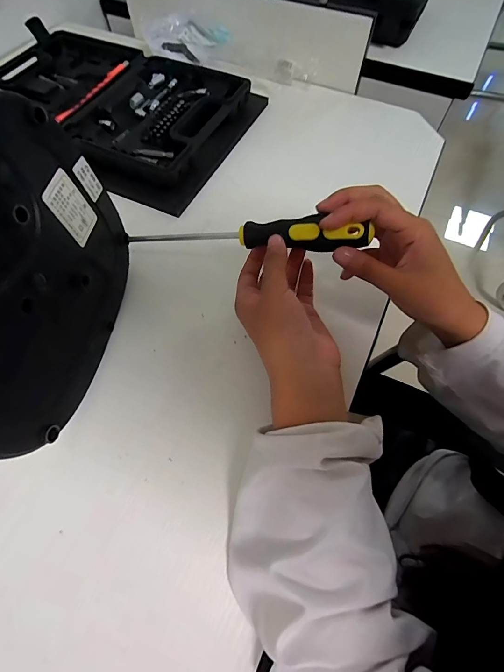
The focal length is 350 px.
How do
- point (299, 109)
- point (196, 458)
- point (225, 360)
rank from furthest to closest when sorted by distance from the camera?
1. point (299, 109)
2. point (225, 360)
3. point (196, 458)

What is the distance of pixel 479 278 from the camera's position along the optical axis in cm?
140.6

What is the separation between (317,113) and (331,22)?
0.11m

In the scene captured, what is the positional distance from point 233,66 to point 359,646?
67.9 centimetres

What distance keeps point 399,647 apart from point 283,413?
0.452 feet

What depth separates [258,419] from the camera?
11.64 inches

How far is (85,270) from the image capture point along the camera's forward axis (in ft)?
0.89

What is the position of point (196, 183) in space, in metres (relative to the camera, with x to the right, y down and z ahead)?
(-0.066, -0.182, 0.396)

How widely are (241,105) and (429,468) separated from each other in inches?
20.35

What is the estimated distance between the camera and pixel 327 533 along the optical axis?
21.3 centimetres

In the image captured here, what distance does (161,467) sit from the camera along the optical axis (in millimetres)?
277

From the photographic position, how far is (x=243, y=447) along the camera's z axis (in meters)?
0.29

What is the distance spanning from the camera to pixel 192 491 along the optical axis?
0.895ft

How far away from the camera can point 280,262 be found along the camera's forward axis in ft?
0.85

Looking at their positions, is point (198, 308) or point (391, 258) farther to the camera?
point (198, 308)

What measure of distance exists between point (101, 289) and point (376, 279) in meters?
0.22

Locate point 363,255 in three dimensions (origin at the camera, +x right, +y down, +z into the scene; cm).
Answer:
(8.2, -6.0, 25.5)

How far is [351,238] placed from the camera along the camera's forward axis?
0.854 ft

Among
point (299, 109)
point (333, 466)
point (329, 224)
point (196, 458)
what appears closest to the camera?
point (333, 466)

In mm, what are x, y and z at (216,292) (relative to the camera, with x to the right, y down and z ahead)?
(-36, -44, 343)

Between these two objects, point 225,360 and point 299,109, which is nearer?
point 225,360

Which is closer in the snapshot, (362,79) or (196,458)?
(196,458)

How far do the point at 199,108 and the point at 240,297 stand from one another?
28.5 centimetres
